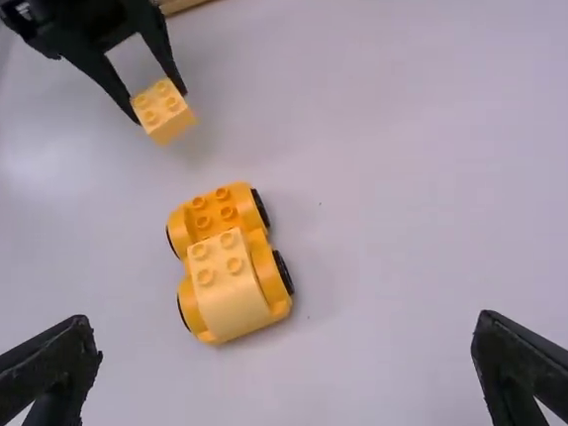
How far does the arm still need to advance before the fingertips are even with the car seen at (228,266) (centimeters)? Just the number.
9.3
Could you work out how far sideways the hand needs to shift to line up with the car seen at (228,266) (centimeters)? Just the number. Positive means left.
2.8
